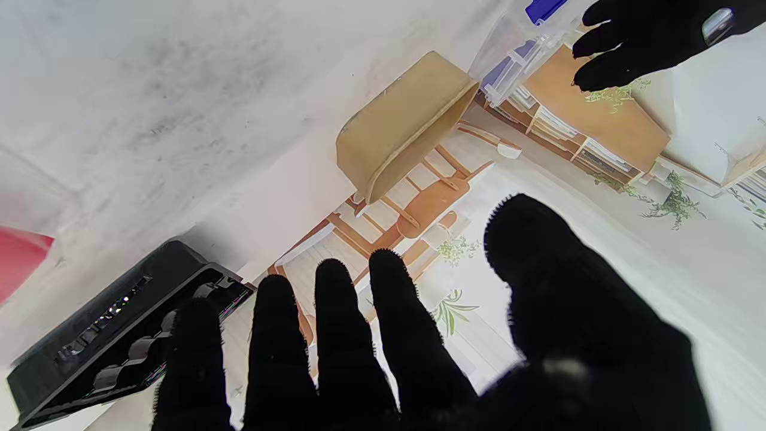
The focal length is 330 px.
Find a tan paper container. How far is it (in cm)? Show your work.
Pixel: (400, 126)
Opposite edges: (346, 175), (462, 70)
Apparent size = √((462 - 346)² + (175 - 70)²) = 156 px
True size ≈ 15.7 cm
Depth = focal length × true size / apparent size = 330 × 15.7 / 156 = 33.2 cm
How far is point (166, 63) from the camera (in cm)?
13.5
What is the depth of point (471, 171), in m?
0.657
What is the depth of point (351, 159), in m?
0.326
